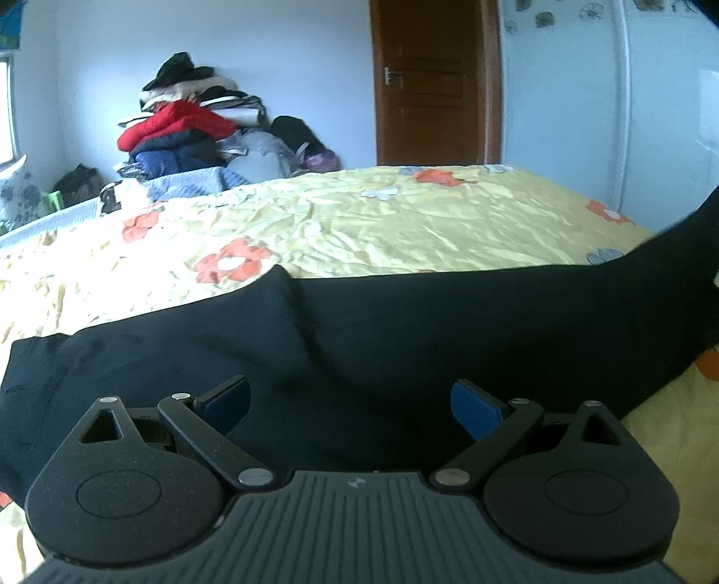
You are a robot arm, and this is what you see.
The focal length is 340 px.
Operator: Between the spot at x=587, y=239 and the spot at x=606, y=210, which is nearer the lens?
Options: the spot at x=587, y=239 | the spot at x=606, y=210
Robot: the spot at x=587, y=239
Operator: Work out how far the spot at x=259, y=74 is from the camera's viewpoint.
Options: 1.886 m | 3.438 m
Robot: 1.886 m
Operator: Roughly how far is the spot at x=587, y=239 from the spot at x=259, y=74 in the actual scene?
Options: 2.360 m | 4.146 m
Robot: 2.360 m
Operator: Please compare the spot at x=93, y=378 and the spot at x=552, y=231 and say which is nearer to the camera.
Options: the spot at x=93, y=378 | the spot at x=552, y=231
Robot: the spot at x=93, y=378
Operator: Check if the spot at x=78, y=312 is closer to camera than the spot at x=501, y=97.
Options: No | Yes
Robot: Yes
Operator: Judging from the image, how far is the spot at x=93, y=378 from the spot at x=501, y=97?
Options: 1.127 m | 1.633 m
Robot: 1.633 m
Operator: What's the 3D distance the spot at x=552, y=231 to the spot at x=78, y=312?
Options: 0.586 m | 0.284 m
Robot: 0.586 m
